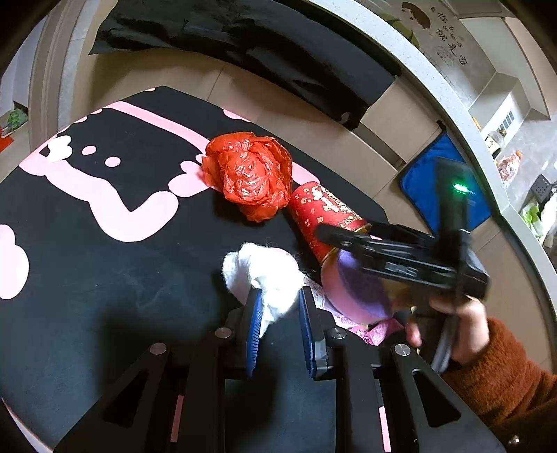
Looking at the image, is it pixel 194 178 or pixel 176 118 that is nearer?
pixel 194 178

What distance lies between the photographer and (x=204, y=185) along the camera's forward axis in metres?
0.22

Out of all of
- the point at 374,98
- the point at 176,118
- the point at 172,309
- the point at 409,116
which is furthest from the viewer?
the point at 409,116

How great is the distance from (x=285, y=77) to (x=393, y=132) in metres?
0.25

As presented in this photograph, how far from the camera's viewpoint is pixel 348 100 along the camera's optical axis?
12.48 inches

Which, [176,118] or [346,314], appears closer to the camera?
[346,314]

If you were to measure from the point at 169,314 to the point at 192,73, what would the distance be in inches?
17.71

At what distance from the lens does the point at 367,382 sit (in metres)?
0.05

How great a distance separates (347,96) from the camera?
31.1 centimetres

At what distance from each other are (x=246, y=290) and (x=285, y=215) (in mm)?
150

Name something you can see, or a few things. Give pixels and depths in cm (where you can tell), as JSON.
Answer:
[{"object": "black mat", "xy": [104, 271], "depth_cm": 11.9}, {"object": "rust-orange sleeve", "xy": [505, 380]}]

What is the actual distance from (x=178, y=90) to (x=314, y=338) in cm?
50.1

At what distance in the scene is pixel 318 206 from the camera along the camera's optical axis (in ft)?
0.74

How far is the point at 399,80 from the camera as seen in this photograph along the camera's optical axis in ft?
0.96

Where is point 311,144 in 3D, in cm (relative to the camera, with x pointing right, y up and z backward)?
(6.7, 19.2, -41.8)

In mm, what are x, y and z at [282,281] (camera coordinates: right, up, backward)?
(2, -25, -118)

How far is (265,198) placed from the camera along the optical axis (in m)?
0.19

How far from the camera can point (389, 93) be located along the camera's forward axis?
1.038 feet
